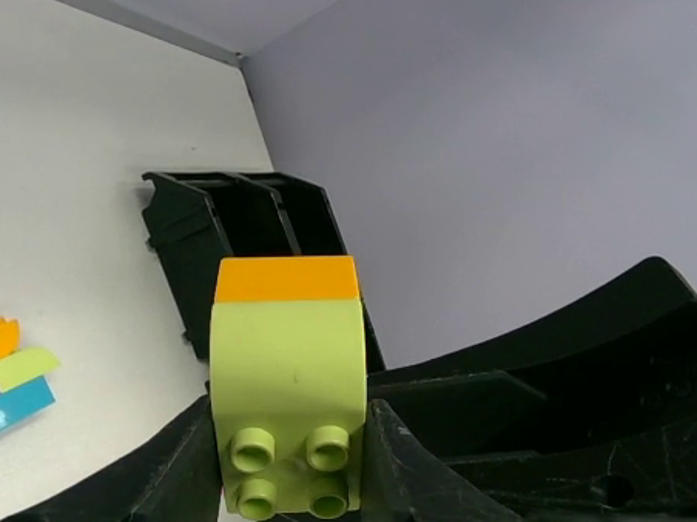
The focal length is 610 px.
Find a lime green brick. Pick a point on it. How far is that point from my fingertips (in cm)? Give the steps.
Where the fingertips would meet: at (287, 412), depth ≈ 14.9 cm
Lime green brick: at (287, 358), depth ≈ 12.4 cm
Forward = object depth - fingertip depth = 12.4 - 14.9 = -2.5 cm
Right of the fingertips ≈ 0.1 cm
Down from the fingertips ≈ -1.4 cm
Distance = sqrt(forward^2 + right^2 + down^2) = sqrt((-2.5)^2 + 0.1^2 + (-1.4)^2) = 2.9 cm
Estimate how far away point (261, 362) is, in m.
0.12
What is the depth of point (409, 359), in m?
0.80
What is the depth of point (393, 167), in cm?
76.3
